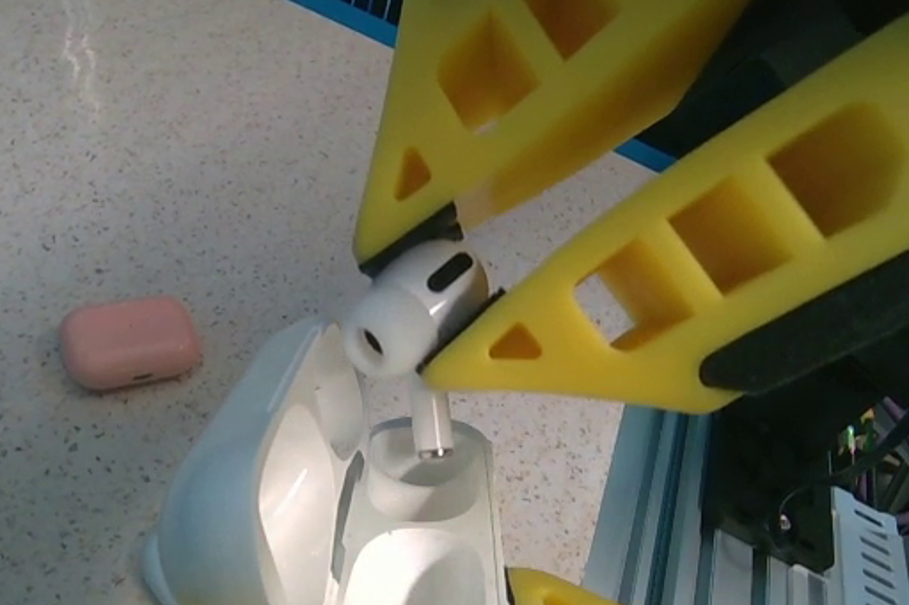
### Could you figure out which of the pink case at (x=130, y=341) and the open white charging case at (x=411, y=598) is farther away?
The pink case is the more distant one.

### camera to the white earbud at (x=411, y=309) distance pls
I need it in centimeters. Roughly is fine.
The depth is 9 centimeters.

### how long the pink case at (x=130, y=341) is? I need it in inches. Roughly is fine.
It measures roughly 2 inches.

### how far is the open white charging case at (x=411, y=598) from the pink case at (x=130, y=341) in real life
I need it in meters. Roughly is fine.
Looks like 0.27 meters.

